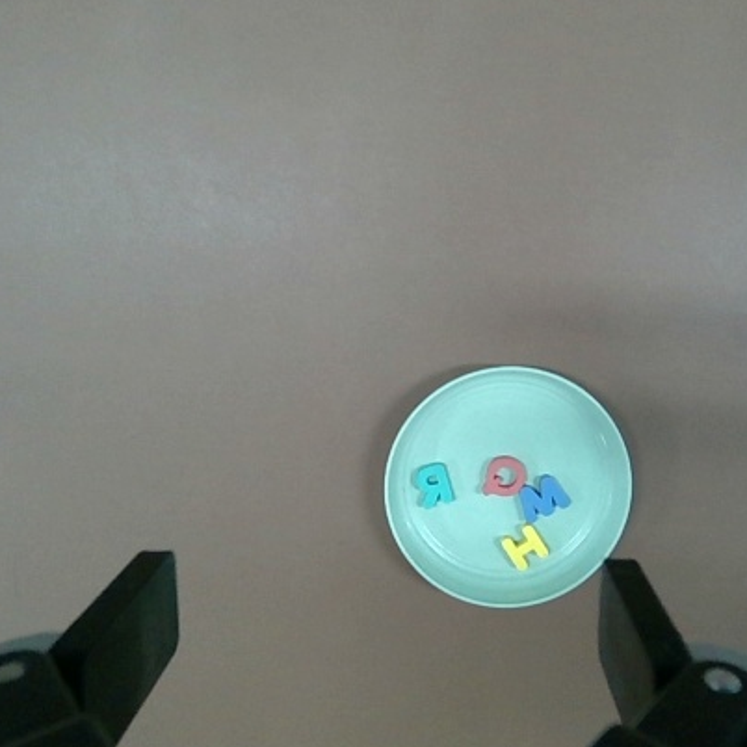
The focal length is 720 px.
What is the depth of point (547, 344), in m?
0.60
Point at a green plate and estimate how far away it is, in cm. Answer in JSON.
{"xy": [463, 526], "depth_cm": 60.6}
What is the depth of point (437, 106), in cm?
57.9
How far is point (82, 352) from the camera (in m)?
0.58
